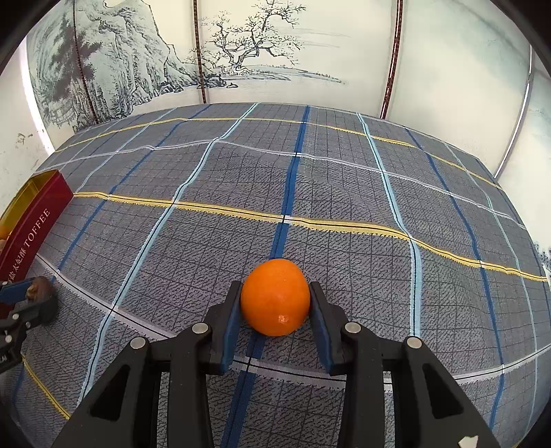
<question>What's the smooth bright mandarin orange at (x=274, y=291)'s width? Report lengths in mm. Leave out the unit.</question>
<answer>34</answer>
